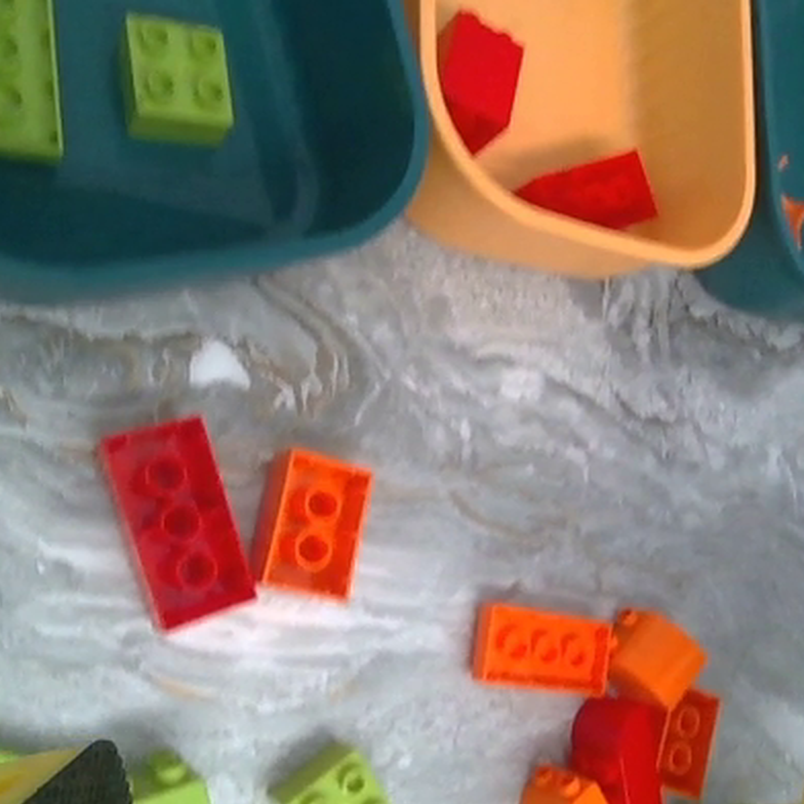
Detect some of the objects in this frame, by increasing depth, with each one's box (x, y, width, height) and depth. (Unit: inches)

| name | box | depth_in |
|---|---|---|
| red toy brick | [100, 416, 156, 216] | 10.1 |
| lime green toy brick | [121, 14, 113, 132] | 10.4 |
| orange toy brick | [254, 449, 117, 150] | 11.2 |
| red toy brick | [437, 10, 86, 144] | 12.3 |
| orange toy brick | [472, 603, 141, 92] | 13.1 |
| orange toy brick | [609, 609, 99, 101] | 13.7 |
| red toy brick | [517, 150, 141, 80] | 14.0 |
| orange toy brick | [660, 689, 60, 111] | 14.1 |
| light orange plastic bin | [406, 0, 349, 277] | 14.8 |

